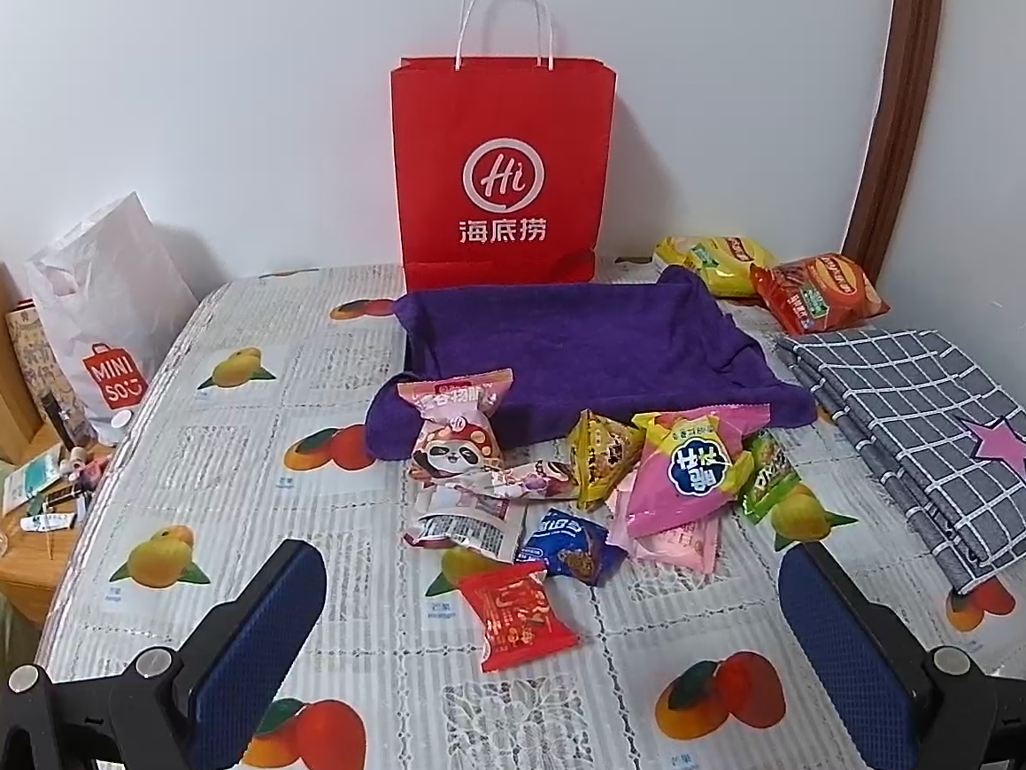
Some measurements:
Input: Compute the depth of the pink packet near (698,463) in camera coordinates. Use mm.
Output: Estimated at 342 millimetres.
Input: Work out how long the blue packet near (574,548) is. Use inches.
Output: 2.3 inches or so.
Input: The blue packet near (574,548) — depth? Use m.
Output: 0.347 metres, roughly.
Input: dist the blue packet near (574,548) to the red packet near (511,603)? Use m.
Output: Around 0.065 metres, point to point.
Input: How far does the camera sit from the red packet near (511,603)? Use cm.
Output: Close to 29.8 centimetres.
